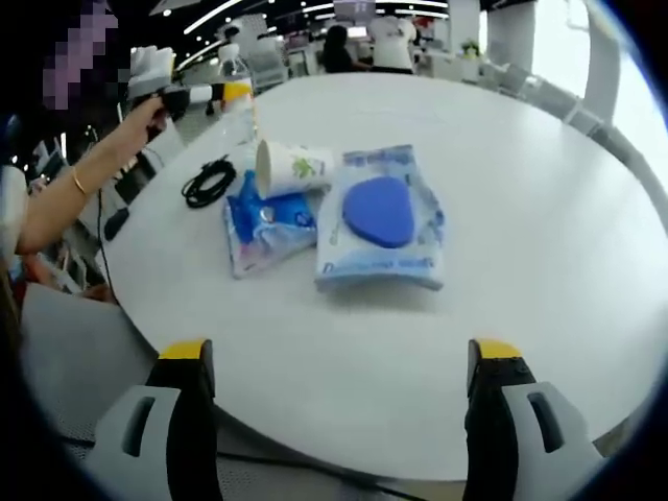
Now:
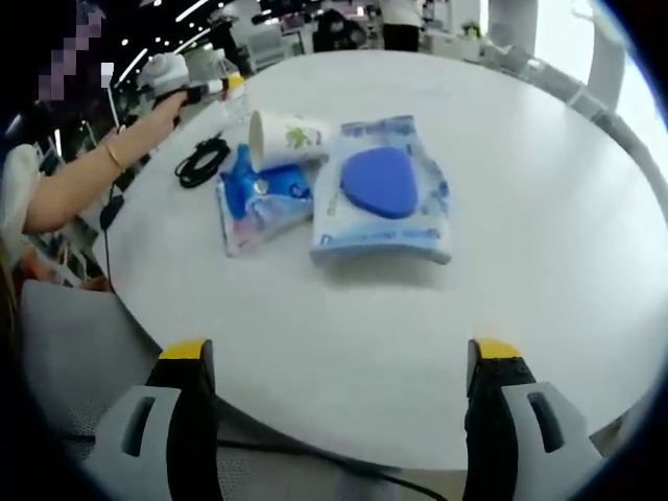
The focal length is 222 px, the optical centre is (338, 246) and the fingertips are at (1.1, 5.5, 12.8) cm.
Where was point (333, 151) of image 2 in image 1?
[336, 181]
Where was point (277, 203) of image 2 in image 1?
[283, 230]
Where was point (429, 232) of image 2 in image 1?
[424, 261]
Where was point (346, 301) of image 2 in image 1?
[347, 324]
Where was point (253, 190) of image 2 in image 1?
[259, 217]
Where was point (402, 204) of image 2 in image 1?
[399, 233]
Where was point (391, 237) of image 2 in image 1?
[389, 267]
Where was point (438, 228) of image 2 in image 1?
[433, 256]
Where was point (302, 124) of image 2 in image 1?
[307, 155]
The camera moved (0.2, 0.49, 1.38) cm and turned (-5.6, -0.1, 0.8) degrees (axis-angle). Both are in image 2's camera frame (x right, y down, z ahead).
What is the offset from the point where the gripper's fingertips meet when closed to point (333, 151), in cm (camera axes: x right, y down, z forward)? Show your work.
Same point in image 1: (336, 181)
Lens distortion: small
With the camera's turn undone = (336, 181) rotated by (5.6, 0.1, -0.8) degrees = (335, 157)
Disparity in y = 157 - 151 = 6 px, too small to triangulate
Depth by eye: about 24.8 cm
Right of the camera: about -0.6 cm
Down from the camera: about -11.4 cm
From the fingertips = (right, down, depth) - fingertips = (-0.6, -11.4, 24.8) - (1.1, 5.5, 12.8) = (-1.7, -16.9, 12.0) cm
Between the fingers? no
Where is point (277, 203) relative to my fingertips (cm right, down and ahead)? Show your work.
Same point in image 1: (283, 230)
Lens distortion: small
With the camera's turn undone = (283, 230) rotated by (5.6, 0.1, -0.8) degrees = (282, 209)
Disparity in y = 209 - 203 = 6 px, too small to triangulate
Depth by eye: about 18.9 cm
Right of the camera: about -5.4 cm
Down from the camera: about -3.9 cm
From the fingertips = (right, down, depth) - fingertips = (-5.4, -3.9, 18.9) - (1.1, 5.5, 12.8) = (-6.5, -9.4, 6.1) cm
Between the fingers? no
